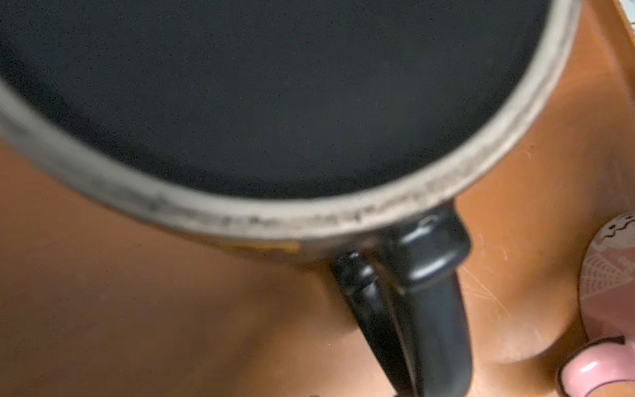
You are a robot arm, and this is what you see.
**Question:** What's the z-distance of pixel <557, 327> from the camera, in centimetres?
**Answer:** 15.6 centimetres

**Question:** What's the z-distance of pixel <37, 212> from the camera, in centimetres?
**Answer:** 15.1 centimetres

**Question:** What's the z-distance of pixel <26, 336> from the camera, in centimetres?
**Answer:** 14.2 centimetres

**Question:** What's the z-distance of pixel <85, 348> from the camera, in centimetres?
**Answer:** 14.2 centimetres

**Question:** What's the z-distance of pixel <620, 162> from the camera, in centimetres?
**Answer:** 17.5 centimetres

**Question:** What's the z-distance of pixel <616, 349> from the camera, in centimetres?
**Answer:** 13.4 centimetres

